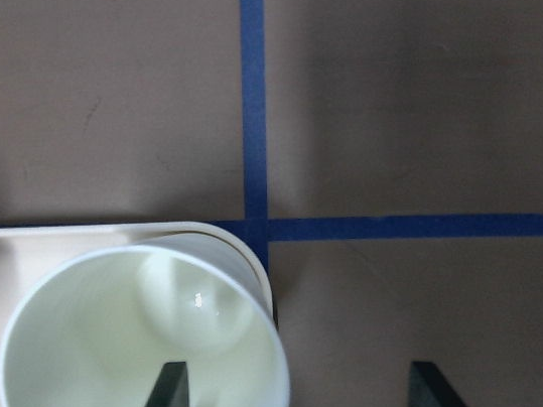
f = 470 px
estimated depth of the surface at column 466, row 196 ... 7.9 inches
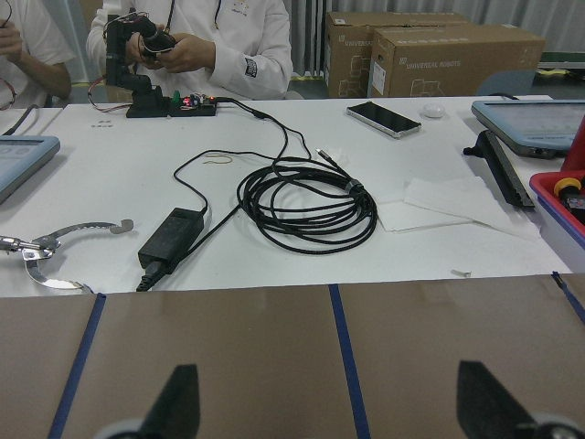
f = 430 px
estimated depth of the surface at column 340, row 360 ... 14.8 inches
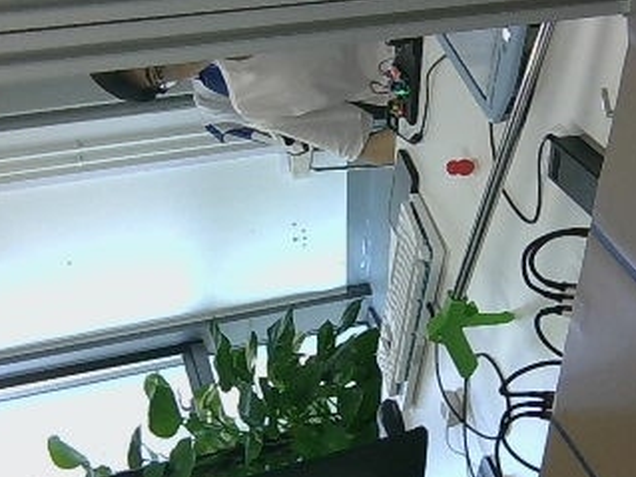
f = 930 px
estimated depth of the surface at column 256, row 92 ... 68.3 inches
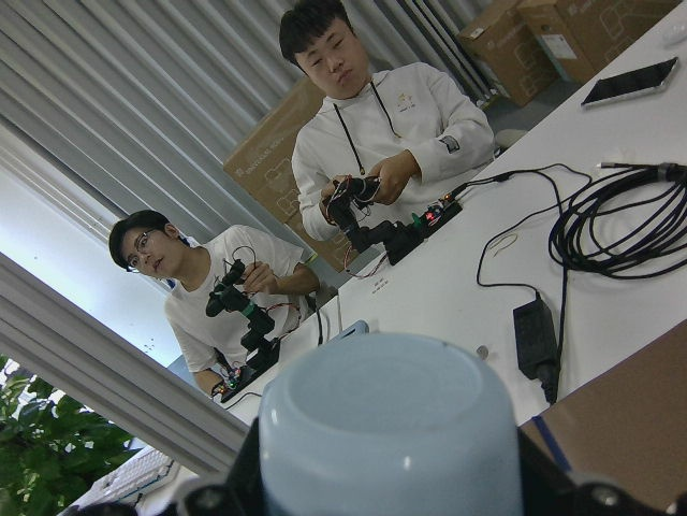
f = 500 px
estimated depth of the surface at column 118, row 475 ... 52.2 inches
